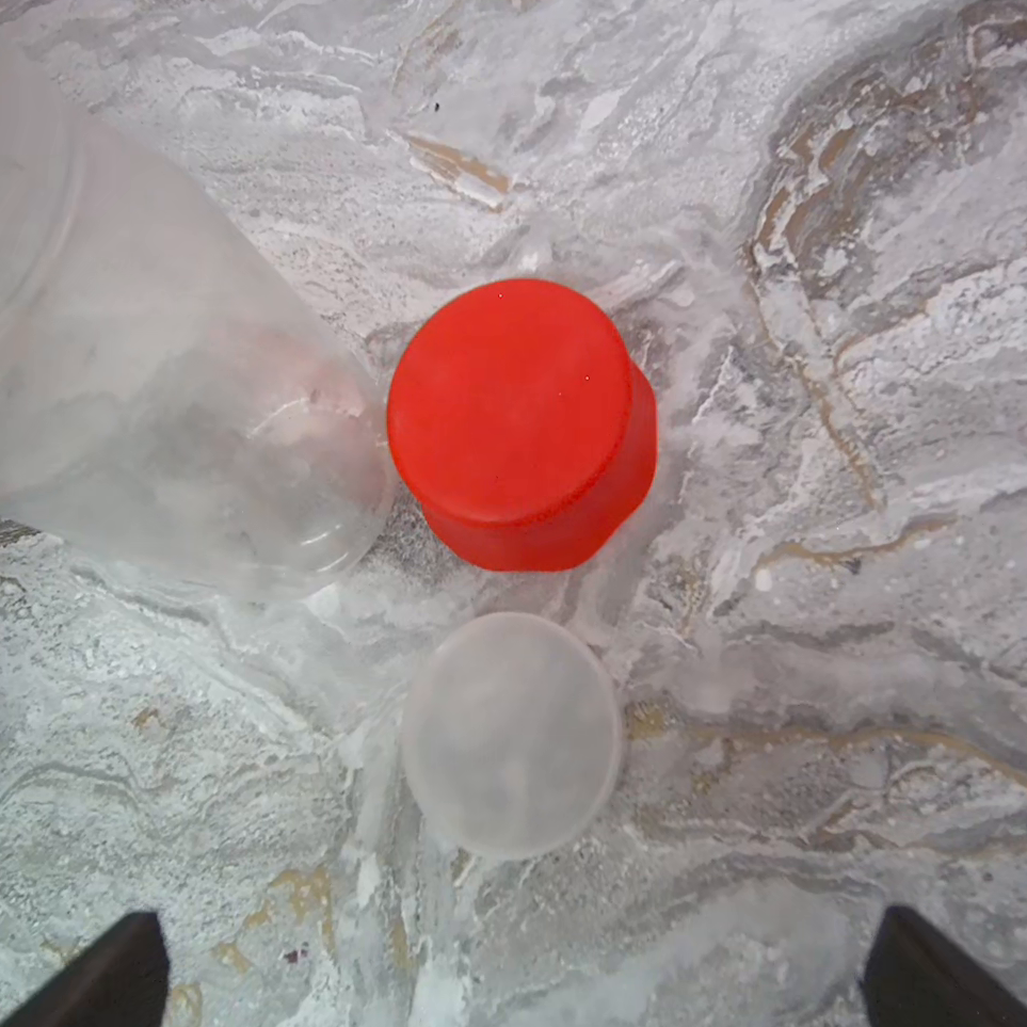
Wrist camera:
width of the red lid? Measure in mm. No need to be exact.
62 mm
